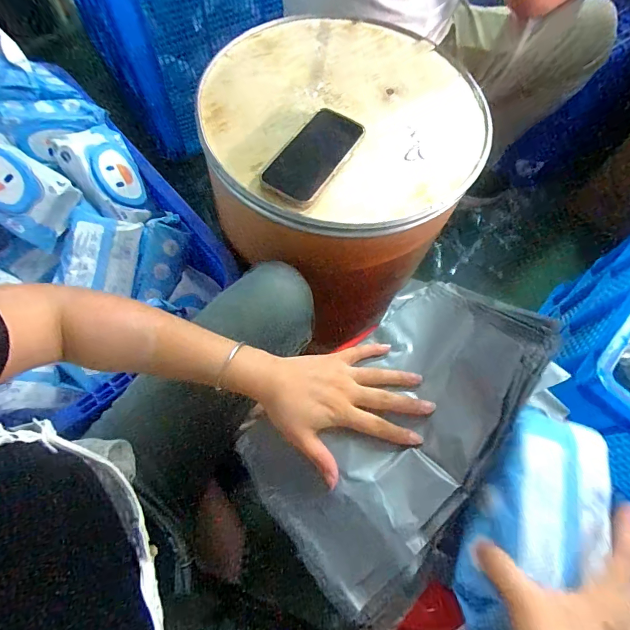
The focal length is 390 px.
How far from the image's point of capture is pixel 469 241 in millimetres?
1200

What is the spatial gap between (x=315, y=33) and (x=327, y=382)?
0.572 m

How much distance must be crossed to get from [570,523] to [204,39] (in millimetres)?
1432

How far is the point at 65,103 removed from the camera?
0.749m

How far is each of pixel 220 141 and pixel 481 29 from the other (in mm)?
651

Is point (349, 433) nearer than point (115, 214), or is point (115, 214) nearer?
point (349, 433)

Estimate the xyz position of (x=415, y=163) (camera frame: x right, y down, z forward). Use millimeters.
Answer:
(135, -202, 516)

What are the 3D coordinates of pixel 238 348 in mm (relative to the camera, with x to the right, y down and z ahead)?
(-80, 36, 410)

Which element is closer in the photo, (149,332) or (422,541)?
(422,541)

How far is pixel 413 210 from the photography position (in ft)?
1.566

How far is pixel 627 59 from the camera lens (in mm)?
1084

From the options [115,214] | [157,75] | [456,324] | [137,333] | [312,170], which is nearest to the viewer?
[137,333]

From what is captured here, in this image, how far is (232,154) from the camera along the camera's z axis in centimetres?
51.7

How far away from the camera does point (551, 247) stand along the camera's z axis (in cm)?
120.8

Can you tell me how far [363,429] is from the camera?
0.394m

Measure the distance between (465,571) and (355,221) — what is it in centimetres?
36.7

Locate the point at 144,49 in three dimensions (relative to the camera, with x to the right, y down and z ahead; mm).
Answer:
(-558, -869, 1269)

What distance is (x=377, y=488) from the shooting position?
1.211 feet

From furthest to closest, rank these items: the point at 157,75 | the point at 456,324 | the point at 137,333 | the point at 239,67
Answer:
the point at 157,75 > the point at 239,67 > the point at 456,324 > the point at 137,333

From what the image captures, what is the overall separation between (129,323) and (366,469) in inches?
10.67

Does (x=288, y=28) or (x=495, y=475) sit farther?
(x=288, y=28)

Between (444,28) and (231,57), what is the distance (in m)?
0.472

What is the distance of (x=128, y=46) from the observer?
1.311 m
